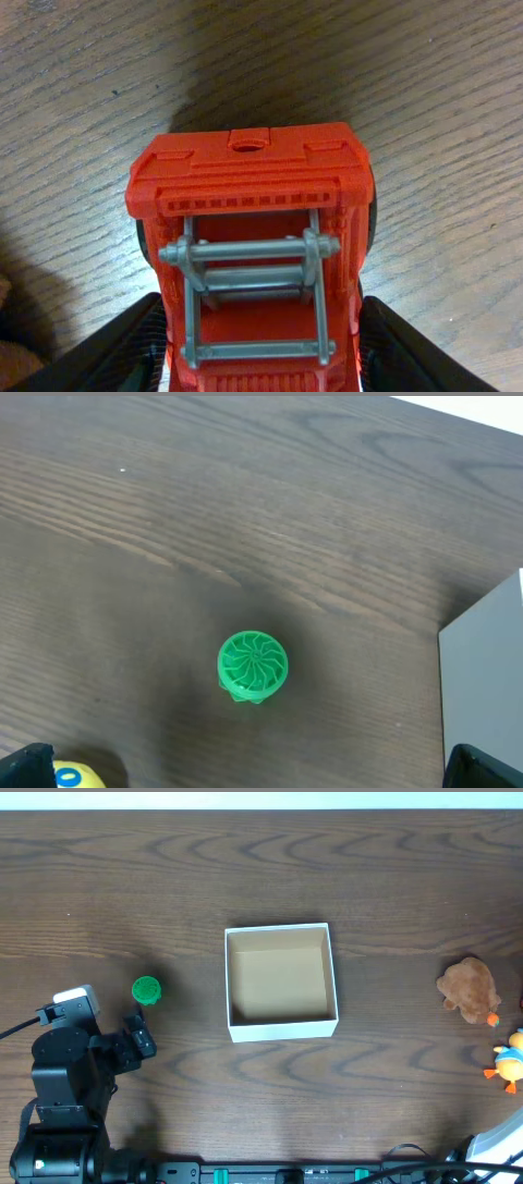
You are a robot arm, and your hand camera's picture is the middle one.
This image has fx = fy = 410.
how far is the green round toy at (252, 665) away from the gripper tips
Give it in cm.
=> about 19.9 centimeters
